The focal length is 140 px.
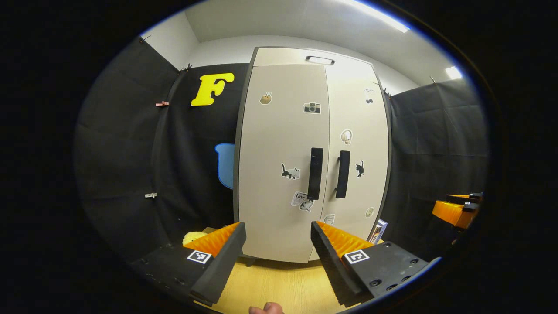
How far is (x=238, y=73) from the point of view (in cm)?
81.9

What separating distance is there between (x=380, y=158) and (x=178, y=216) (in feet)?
3.815

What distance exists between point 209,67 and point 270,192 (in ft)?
3.856

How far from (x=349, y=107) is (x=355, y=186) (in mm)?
284

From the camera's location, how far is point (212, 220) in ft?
2.497

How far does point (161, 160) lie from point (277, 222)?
0.850 m

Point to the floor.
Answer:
(279,284)

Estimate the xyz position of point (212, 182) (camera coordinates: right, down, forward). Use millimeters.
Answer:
(-409, 172, 790)

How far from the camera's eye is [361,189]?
37.3 cm

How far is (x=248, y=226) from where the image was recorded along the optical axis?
39.8 cm

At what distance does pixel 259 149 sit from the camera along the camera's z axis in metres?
0.392

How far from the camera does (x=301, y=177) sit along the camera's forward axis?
0.380m

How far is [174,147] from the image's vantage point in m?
0.727

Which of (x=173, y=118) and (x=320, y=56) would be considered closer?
(x=320, y=56)

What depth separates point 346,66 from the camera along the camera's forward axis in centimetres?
40.3

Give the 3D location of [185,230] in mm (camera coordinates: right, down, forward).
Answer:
(-661, 586, 703)

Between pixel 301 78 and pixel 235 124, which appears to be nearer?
pixel 301 78
